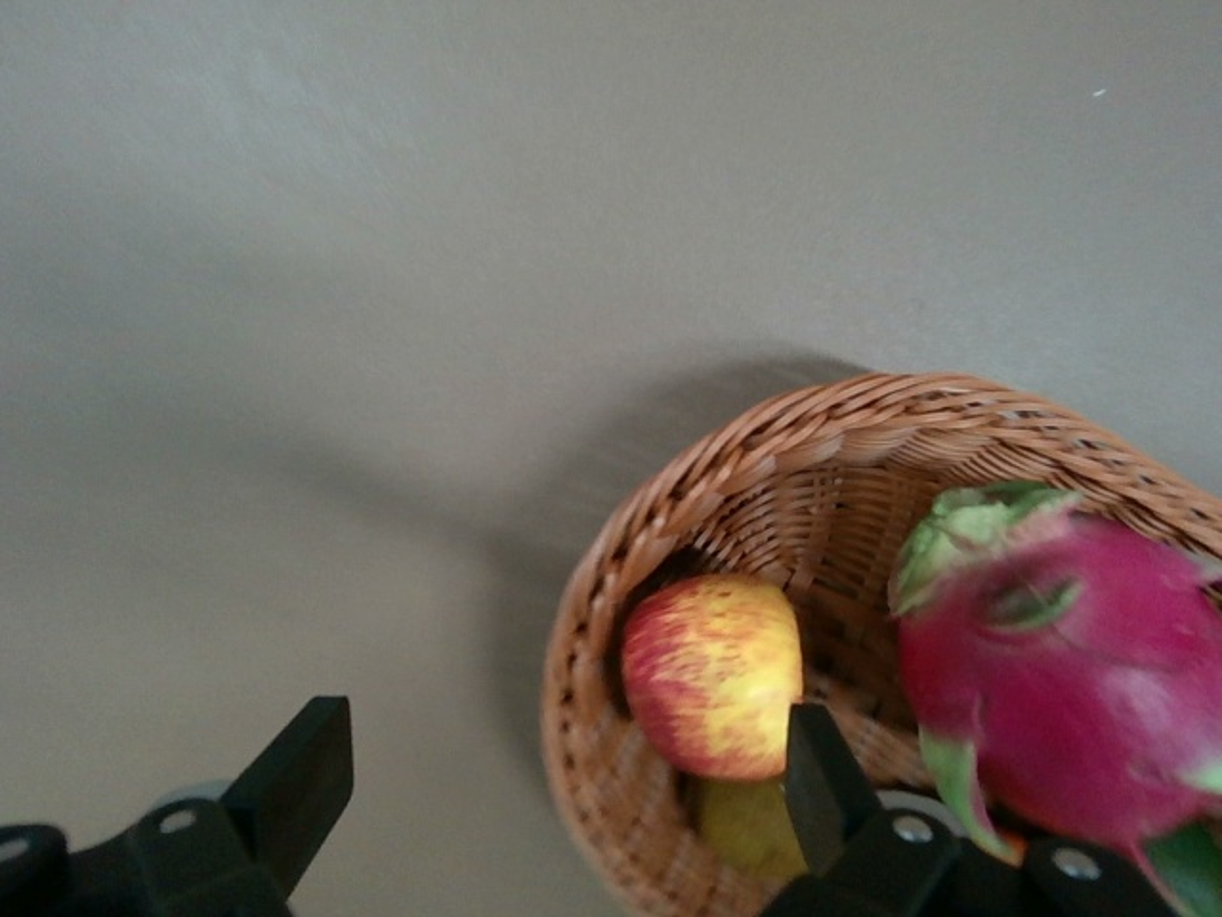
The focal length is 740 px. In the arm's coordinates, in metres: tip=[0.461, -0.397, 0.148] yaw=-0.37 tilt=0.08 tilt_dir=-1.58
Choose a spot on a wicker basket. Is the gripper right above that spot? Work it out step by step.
Wicker basket: pixel (804, 495)
Where the gripper would land: (579, 609)
Offset right in the picture ≈ 0.090 m
Offset up in the picture ≈ 0.026 m
Picture right, in the arm's axes = (cos(yaw), sin(yaw)) = (cos(-0.37), sin(-0.37)) = (0.932, -0.362)
Picture up, in the arm's axes = (-sin(yaw), cos(yaw)) = (0.362, 0.932)
Move = offset right × picture right + offset up × picture up = 0.090 × (0.932, -0.362) + 0.026 × (0.362, 0.932) = (0.093, -0.008) m
New position = tip + move = (0.461, -0.397) + (0.093, -0.008) = (0.554, -0.405) m
Distance to move = √(0.093² + (-0.008)²) = 0.093 m
Lined up (within 0.02 m)? 0.093 ≥ 0.02, so no
